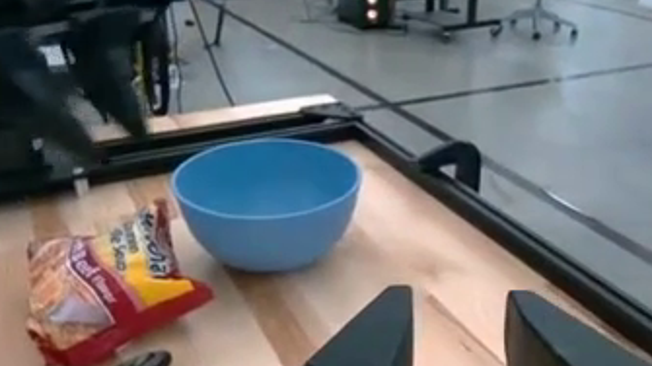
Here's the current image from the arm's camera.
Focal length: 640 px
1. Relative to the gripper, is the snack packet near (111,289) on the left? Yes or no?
Yes
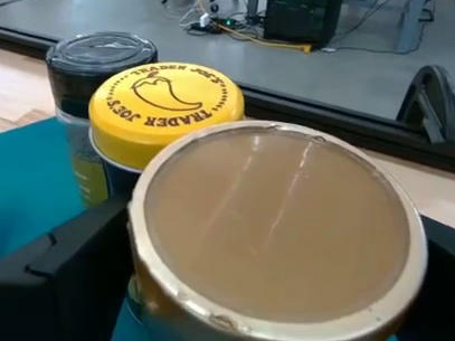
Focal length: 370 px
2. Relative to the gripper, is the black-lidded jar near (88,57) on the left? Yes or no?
Yes
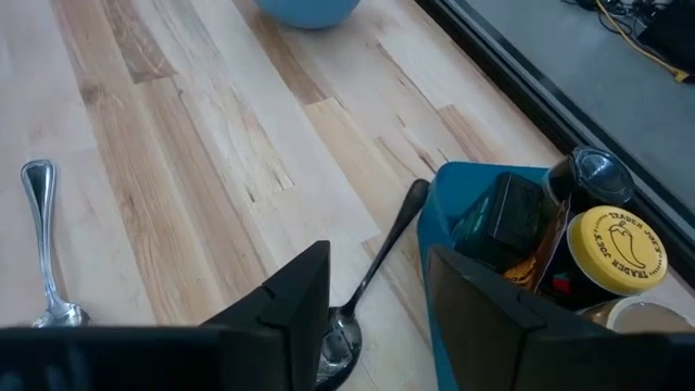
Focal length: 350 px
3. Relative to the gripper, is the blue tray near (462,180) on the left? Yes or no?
No
